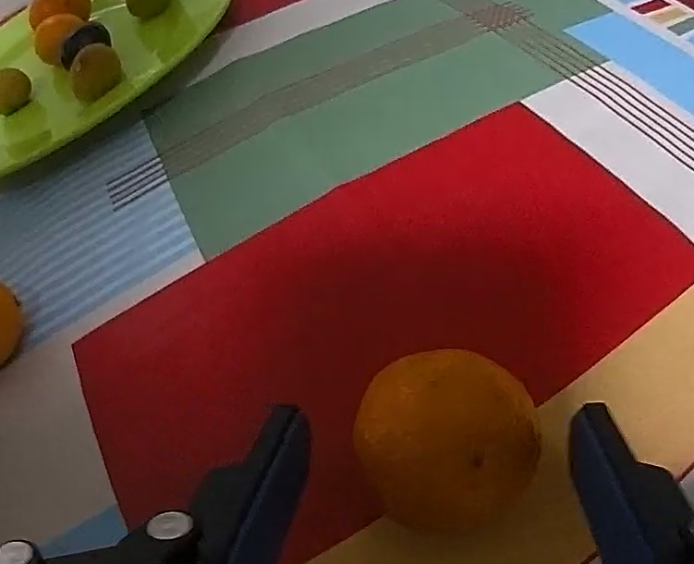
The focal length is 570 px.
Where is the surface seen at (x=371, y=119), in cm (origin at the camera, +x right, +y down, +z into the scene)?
(0.8, -6.3, 21.4)

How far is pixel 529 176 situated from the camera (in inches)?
7.21

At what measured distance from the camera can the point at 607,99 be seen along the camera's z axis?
0.201 meters

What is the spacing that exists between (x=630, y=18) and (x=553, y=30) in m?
0.046

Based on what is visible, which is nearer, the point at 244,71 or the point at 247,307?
the point at 247,307

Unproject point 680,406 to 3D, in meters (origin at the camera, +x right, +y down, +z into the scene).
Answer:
(0.086, 0.034, 0.128)

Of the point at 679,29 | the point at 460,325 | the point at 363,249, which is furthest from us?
the point at 679,29

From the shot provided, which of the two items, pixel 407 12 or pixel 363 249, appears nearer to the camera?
pixel 363 249

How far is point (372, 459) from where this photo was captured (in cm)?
11.1

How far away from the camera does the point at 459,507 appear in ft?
0.342

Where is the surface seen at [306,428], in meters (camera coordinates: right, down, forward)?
(-0.009, 0.030, 0.114)

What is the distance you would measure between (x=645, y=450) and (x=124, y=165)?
218mm

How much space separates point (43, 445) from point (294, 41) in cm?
20.9

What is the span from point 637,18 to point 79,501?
1.011ft

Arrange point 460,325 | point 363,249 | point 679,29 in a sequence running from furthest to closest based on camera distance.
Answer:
1. point 679,29
2. point 363,249
3. point 460,325

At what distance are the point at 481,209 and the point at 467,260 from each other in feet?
0.069

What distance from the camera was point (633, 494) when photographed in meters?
0.078

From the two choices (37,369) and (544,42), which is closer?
(37,369)

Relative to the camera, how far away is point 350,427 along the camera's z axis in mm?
144

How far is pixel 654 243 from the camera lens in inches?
6.23

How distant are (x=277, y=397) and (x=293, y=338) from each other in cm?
1.8

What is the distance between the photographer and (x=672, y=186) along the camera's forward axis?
17.0 centimetres

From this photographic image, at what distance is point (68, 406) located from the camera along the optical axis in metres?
0.162
